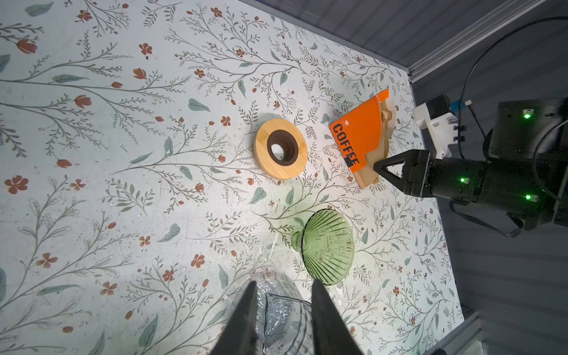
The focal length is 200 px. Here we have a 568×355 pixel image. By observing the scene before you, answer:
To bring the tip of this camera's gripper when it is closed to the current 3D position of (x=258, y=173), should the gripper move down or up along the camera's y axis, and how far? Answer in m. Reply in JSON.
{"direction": "up", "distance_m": 0.057}

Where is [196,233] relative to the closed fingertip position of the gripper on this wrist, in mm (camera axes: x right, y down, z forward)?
(-120, 21, 181)

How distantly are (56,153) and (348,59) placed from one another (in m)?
0.57

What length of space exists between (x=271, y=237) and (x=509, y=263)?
25.44 inches

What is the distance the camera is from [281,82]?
397mm

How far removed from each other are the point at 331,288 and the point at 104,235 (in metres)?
0.34

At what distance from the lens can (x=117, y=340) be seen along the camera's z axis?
218 millimetres

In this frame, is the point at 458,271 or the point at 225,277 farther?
the point at 458,271

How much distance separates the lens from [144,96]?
0.28 meters

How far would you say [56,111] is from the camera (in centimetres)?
23.0

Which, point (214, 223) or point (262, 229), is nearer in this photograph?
point (214, 223)

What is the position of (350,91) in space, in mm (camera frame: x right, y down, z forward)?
(164, -201, 496)

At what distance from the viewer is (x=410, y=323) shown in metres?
0.44

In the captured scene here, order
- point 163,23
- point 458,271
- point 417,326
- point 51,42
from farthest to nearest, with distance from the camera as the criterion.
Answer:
point 458,271 → point 417,326 → point 163,23 → point 51,42

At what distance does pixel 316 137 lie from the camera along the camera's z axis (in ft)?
1.36

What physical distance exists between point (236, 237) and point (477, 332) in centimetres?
74.2

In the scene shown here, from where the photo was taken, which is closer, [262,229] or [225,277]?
[225,277]

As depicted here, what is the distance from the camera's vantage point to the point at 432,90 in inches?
26.47

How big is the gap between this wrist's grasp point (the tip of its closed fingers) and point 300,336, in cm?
23.7

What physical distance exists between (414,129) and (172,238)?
67.8 centimetres

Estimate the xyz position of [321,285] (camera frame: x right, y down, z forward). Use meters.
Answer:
(0.016, 0.044, 0.088)

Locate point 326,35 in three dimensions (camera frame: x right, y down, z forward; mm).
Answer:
(106, -334, 500)

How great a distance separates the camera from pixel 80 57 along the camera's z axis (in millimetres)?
250

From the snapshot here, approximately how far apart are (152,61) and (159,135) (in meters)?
0.11

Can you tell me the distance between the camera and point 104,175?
24.0 centimetres

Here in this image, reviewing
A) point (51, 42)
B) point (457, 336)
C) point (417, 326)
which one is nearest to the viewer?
point (51, 42)

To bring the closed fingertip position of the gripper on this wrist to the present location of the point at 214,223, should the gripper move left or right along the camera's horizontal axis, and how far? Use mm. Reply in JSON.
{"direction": "left", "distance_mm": 100}
